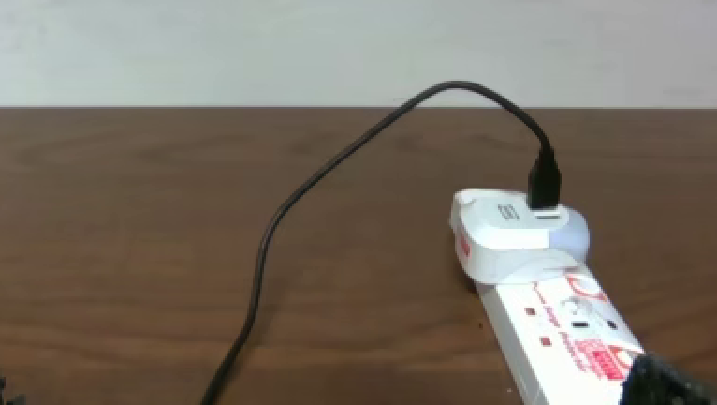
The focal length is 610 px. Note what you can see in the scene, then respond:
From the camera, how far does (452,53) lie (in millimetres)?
601

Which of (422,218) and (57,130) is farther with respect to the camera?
(57,130)

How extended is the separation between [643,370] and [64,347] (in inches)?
12.01

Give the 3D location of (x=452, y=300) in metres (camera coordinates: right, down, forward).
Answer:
(0.054, 0.058, 0.368)

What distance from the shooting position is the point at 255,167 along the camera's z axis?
0.494 meters

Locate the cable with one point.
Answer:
(264, 244)

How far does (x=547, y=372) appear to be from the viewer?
0.297 meters

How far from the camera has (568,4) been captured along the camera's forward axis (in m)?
0.589

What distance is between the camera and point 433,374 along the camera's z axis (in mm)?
318

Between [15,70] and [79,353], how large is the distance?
0.375 meters

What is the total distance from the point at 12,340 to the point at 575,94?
55.0 centimetres

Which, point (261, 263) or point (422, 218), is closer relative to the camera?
point (261, 263)

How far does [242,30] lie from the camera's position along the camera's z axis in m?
0.568

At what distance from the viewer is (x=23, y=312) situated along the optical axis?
33.7cm

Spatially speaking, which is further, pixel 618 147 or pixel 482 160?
pixel 618 147

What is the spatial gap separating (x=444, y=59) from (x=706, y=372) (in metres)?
0.368

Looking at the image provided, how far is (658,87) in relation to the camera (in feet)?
2.103

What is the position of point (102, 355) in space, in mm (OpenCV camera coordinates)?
(-138, 82, 314)
